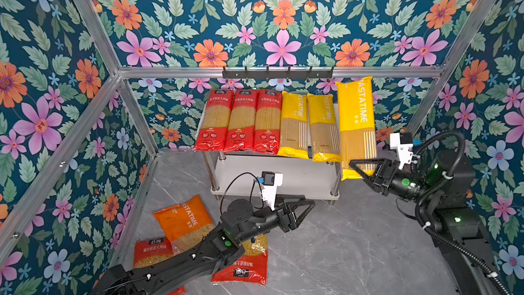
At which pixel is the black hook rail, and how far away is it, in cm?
(246, 75), 93.8 cm
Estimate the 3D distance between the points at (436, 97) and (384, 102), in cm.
18.7
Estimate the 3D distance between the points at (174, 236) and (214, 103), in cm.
47.8
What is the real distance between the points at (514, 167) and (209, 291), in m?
0.964
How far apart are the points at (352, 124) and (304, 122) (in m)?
0.180
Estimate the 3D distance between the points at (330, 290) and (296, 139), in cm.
50.2
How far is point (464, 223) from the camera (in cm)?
46.3
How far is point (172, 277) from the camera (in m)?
0.482
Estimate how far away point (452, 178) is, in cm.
46.6
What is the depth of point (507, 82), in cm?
72.1
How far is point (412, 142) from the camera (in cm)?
57.7
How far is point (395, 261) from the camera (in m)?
0.897
